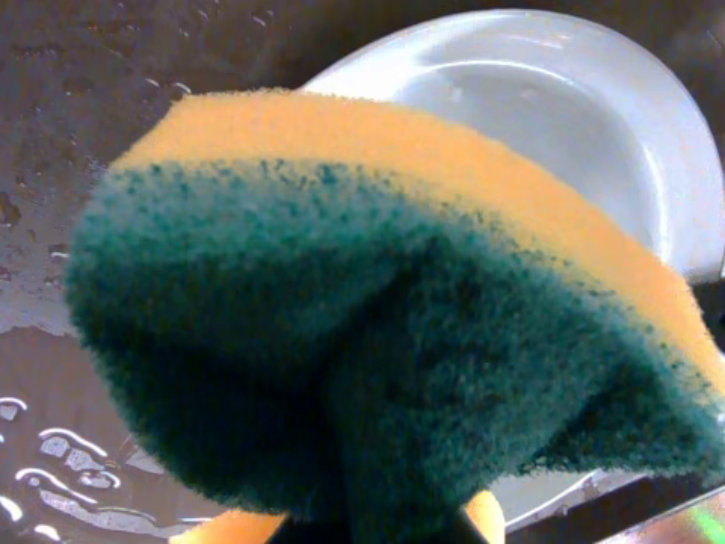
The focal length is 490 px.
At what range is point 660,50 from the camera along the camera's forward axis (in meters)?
0.154

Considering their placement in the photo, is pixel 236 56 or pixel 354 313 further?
pixel 236 56

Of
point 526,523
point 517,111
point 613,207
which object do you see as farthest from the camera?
point 526,523

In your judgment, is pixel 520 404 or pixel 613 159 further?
pixel 613 159

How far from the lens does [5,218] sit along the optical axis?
0.424 ft

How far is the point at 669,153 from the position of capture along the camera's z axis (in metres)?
0.164

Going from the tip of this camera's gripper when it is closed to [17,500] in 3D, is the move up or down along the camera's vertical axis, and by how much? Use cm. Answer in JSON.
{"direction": "down", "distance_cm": 4.0}

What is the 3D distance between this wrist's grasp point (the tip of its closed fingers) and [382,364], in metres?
0.039

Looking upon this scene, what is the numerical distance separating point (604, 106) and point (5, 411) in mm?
207

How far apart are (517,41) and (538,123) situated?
0.026 meters

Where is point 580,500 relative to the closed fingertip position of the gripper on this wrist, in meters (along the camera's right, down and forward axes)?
(0.106, 0.081, 0.144)

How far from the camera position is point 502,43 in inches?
5.36

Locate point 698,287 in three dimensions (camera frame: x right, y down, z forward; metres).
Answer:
(0.124, 0.006, 0.174)

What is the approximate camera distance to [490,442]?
0.212 feet

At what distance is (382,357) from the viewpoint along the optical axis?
6.3cm

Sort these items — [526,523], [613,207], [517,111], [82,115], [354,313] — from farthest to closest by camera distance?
[526,523], [613,207], [517,111], [82,115], [354,313]

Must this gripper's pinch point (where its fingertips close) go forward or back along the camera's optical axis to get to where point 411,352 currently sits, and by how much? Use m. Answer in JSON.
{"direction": "back", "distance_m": 0.035}

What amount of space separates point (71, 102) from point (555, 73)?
132 mm

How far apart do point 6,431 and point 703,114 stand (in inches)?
9.91

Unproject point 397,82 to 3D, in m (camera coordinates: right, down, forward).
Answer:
(0.010, -0.052, 0.135)

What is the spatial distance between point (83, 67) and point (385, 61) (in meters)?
0.075

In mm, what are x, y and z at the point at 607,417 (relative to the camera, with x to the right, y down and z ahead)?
(32, 19, 62)

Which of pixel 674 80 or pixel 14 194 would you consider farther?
pixel 674 80

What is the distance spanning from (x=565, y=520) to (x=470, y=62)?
0.723 ft

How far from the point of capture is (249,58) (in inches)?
5.04

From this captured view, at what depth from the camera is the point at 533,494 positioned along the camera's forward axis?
0.216 m

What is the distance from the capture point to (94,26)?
11.8cm
